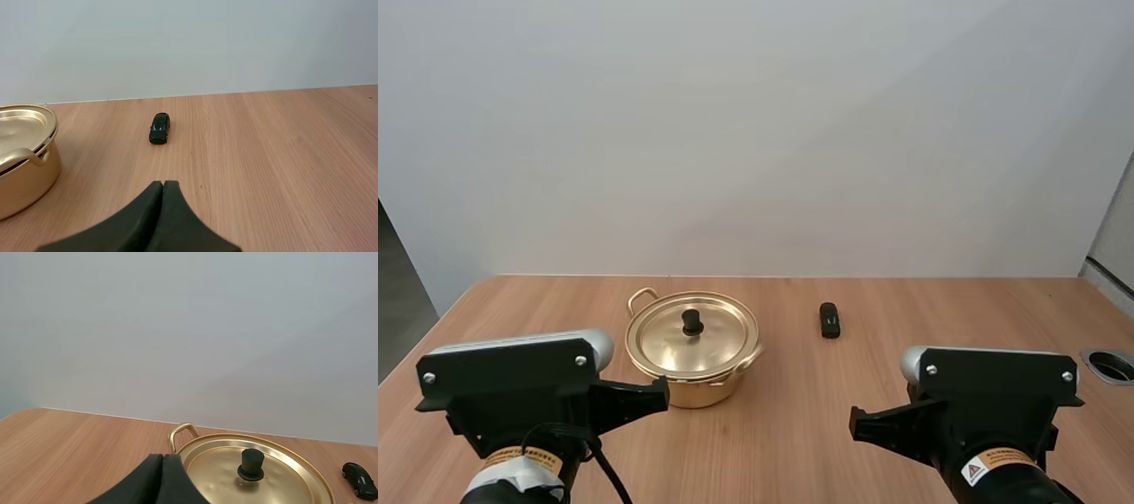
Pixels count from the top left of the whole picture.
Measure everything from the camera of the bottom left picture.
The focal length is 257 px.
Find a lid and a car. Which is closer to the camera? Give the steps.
Lid: at (256, 487), depth ≈ 25.7 cm
Car: at (360, 479), depth ≈ 37.5 cm
Comparison: 25.7 < 37.5
Closer: lid
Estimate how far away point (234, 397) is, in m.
0.488
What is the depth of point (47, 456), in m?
0.378
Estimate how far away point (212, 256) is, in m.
0.387
